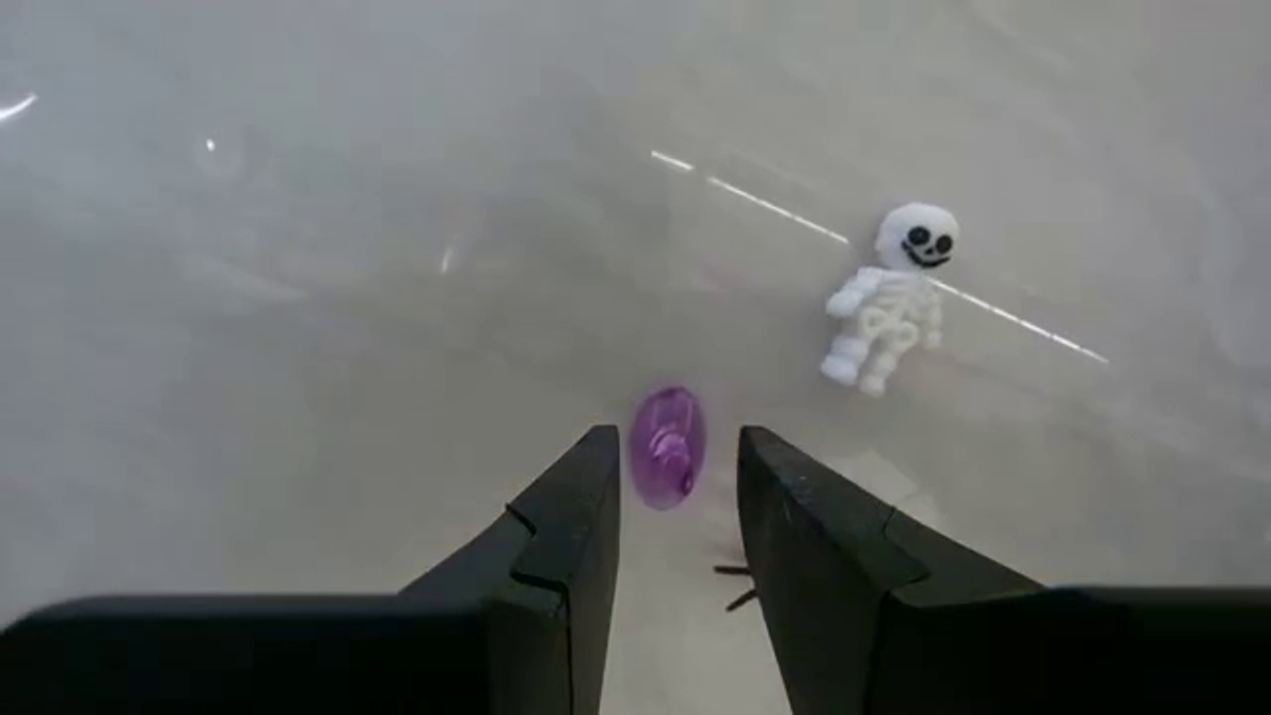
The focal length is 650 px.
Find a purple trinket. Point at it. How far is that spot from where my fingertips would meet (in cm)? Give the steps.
Where the fingertips would meet: pixel (695, 467), depth: about 10.9 cm
Purple trinket: pixel (668, 441), depth: about 12.5 cm
Forward = object depth - fingertip depth = 12.5 - 10.9 = 1.6 cm
Right of the fingertips: about -0.4 cm
Down from the fingertips: about -0.2 cm
Distance = sqrt(forward^2 + right^2 + down^2) = sqrt(1.6^2 + (-0.4)^2 + (-0.2)^2) = 1.7 cm
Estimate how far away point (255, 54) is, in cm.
10.9
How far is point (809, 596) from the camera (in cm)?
7.8
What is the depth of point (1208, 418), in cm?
13.8
